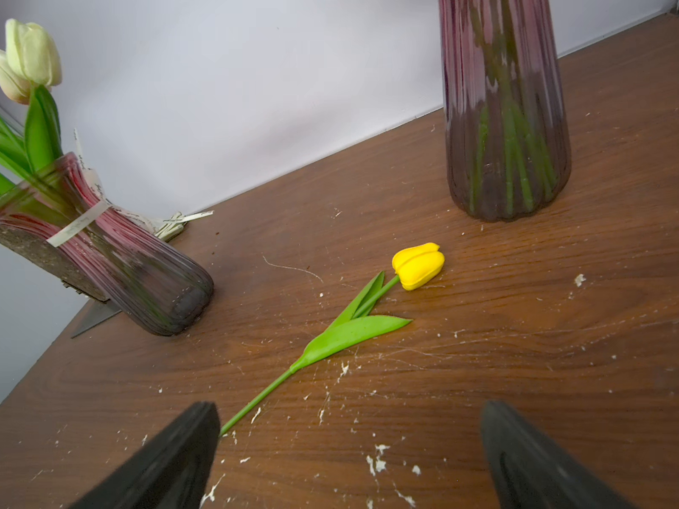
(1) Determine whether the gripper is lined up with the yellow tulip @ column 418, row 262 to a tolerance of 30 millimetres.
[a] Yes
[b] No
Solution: [b] No
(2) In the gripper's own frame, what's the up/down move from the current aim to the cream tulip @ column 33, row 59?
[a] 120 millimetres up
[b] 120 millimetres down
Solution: [a] 120 millimetres up
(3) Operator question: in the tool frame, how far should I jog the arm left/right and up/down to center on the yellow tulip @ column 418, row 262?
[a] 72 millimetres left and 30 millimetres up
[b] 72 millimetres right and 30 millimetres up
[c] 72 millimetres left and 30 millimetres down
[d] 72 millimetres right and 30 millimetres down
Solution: [d] 72 millimetres right and 30 millimetres down
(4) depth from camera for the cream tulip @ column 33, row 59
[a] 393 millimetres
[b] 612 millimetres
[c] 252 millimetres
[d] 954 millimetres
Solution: [c] 252 millimetres
